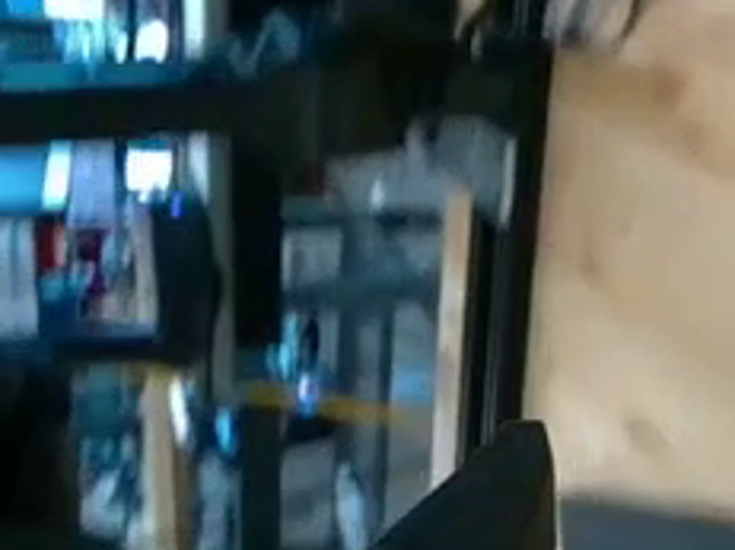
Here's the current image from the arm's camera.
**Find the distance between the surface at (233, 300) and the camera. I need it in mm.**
1030 mm

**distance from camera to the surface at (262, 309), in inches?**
41.4 in

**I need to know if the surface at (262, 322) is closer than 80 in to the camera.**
yes

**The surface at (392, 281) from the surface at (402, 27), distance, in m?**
2.195 m

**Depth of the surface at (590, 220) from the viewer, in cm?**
58.9 cm

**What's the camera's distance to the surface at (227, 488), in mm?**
3164 mm

